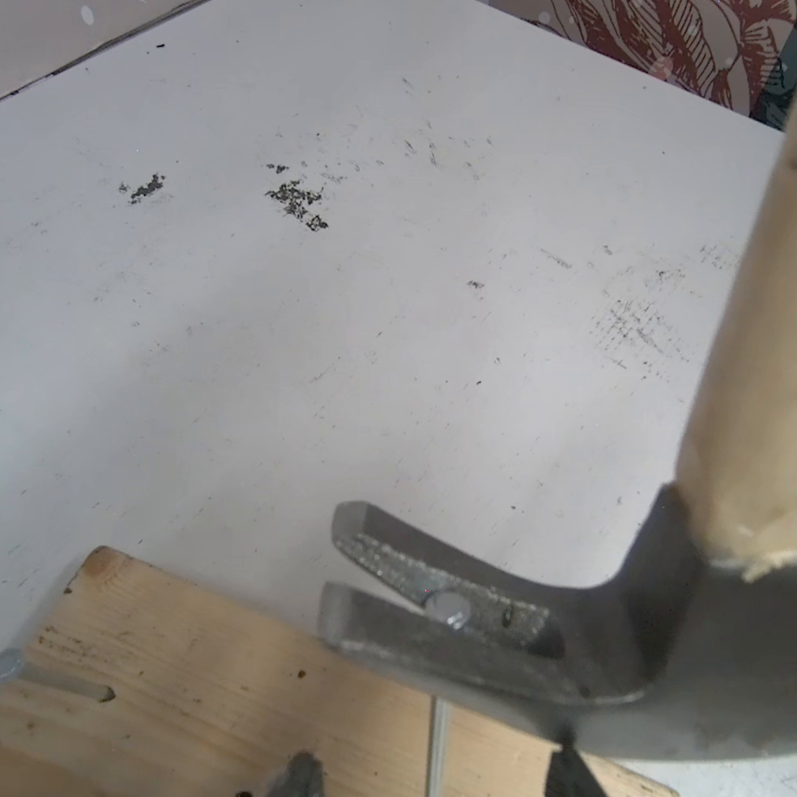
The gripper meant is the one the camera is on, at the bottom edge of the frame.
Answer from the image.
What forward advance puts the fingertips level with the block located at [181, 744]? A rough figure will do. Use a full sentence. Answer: The approach depth from the fingertips to the block located at [181, 744] is about 5 cm.
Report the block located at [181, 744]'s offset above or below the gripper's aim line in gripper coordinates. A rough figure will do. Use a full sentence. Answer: The TCP, moving up or down in the gripper's own frame to center on the block located at [181, 744], needs to go 5 cm down.
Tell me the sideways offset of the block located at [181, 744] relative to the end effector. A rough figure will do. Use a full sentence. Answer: To be in line with the block located at [181, 744], the fingertips should slide 7 cm left.
